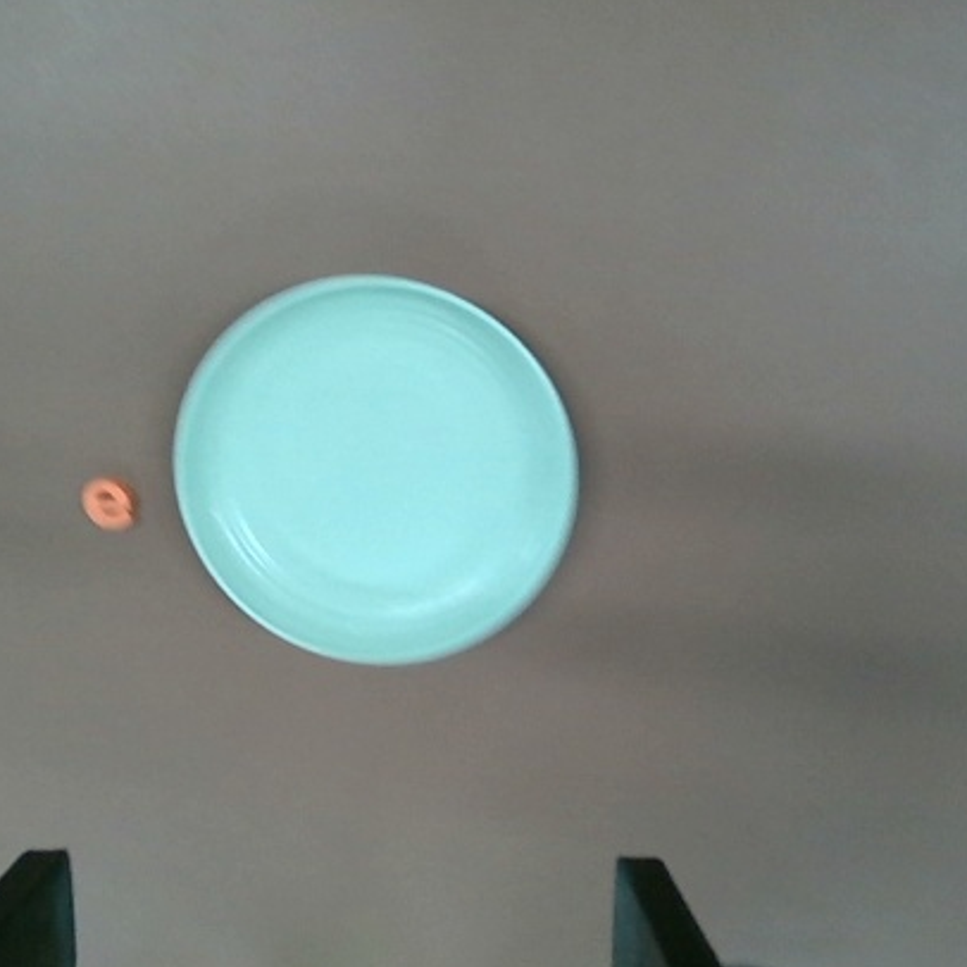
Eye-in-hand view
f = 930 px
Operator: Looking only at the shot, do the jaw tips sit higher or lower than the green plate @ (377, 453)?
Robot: The jaw tips are lower in the shot.
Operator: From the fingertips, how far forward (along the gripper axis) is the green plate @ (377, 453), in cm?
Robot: Still 32 centimetres.
